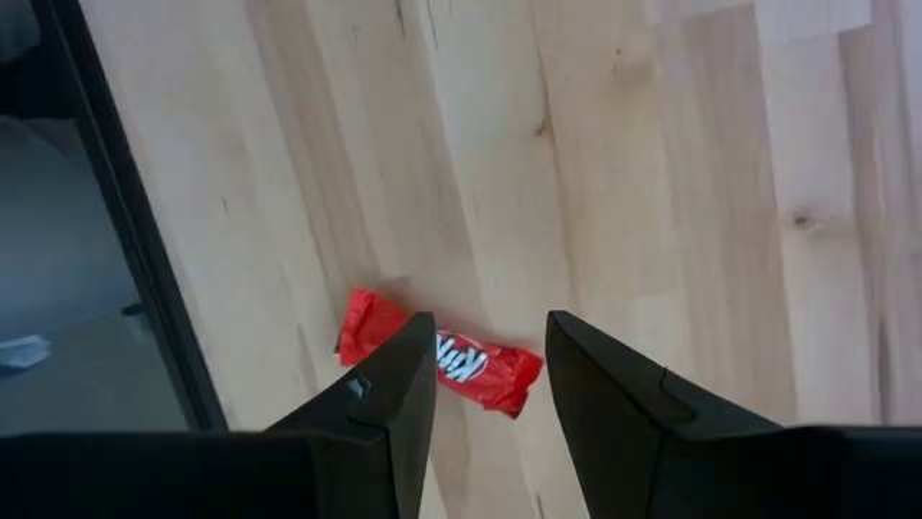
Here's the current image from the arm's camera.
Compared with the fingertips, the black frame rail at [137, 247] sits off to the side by 162 mm to the left.
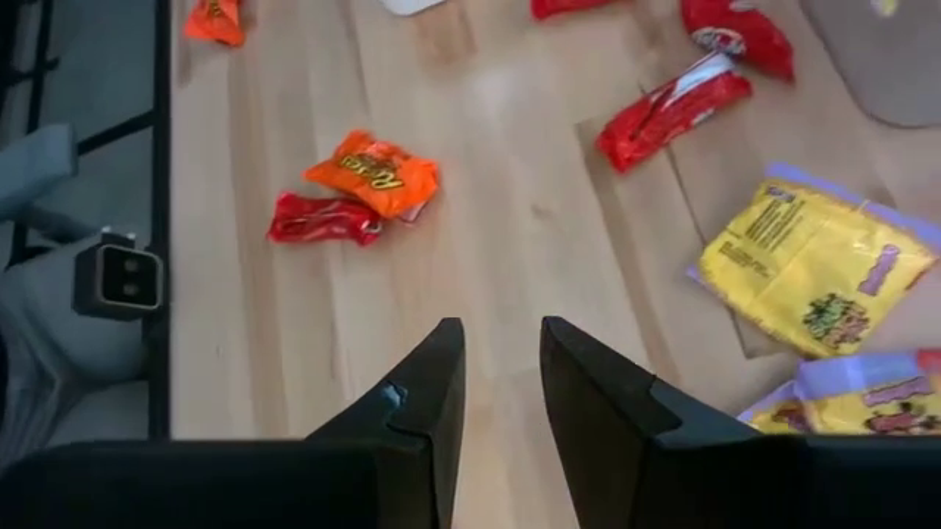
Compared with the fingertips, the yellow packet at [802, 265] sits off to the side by 143 mm to the right.
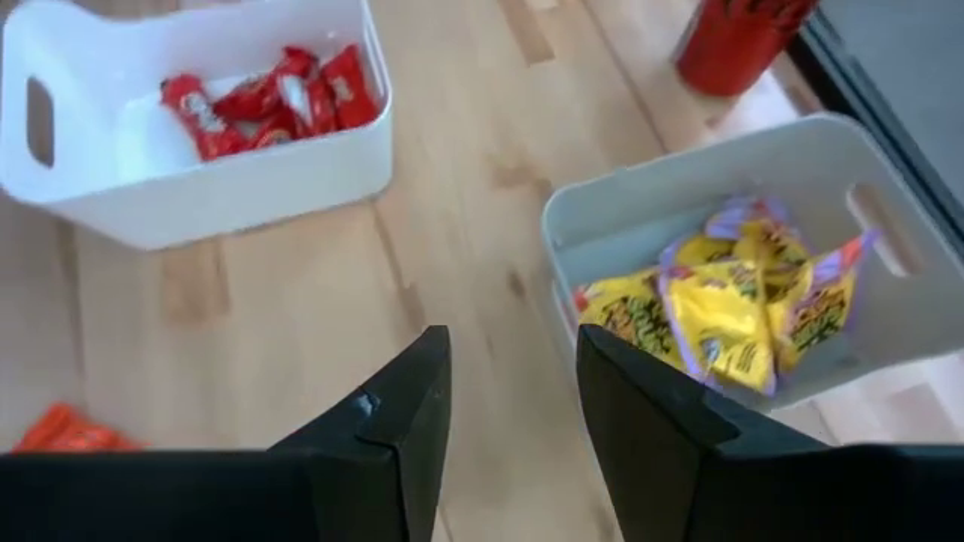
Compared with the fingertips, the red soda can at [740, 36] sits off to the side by 157 mm to the right.
